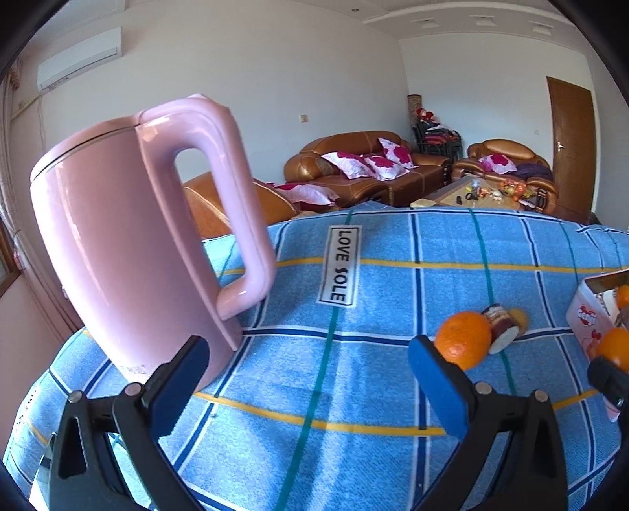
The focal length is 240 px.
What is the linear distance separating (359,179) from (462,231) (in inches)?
71.07

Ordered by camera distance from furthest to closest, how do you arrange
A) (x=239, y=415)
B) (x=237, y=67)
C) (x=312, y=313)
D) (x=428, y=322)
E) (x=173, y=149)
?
(x=237, y=67) > (x=312, y=313) > (x=428, y=322) > (x=239, y=415) > (x=173, y=149)

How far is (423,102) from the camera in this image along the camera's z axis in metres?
3.097

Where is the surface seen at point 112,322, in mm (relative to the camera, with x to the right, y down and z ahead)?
(-134, 37, 122)

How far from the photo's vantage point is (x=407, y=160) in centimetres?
252.2

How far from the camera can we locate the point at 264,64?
171.5 centimetres

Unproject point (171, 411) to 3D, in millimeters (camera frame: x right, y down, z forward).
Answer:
(-49, 52, 66)

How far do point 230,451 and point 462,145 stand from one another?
14.550 feet

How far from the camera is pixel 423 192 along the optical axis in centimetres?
226.0

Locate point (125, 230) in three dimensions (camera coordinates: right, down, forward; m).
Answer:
(-0.110, -0.023, 0.114)

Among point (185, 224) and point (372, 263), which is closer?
point (185, 224)

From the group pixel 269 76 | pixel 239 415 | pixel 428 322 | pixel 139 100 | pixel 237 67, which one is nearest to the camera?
pixel 239 415

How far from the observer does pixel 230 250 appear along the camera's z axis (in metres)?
0.317

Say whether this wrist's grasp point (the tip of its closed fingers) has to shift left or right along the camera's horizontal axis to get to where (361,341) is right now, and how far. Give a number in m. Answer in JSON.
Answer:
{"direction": "right", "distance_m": 0.045}

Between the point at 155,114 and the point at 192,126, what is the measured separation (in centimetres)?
2.8

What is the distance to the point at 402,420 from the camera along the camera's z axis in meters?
0.126

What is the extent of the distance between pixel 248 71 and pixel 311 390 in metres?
2.529

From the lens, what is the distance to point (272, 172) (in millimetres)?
2238

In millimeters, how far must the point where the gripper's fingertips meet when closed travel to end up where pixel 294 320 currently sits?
88

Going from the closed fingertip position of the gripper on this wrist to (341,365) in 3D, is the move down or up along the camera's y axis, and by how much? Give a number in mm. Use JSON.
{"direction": "down", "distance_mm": 40}

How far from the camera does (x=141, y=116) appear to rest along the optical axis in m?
0.099

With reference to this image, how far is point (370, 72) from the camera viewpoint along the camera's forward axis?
2.526 meters

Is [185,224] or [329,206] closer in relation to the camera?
[185,224]

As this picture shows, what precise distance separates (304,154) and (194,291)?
2356 millimetres

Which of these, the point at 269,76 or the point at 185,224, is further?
the point at 269,76

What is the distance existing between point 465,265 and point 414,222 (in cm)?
7.6

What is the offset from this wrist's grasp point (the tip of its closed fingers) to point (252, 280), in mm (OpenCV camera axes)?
(-41, -26, 45)
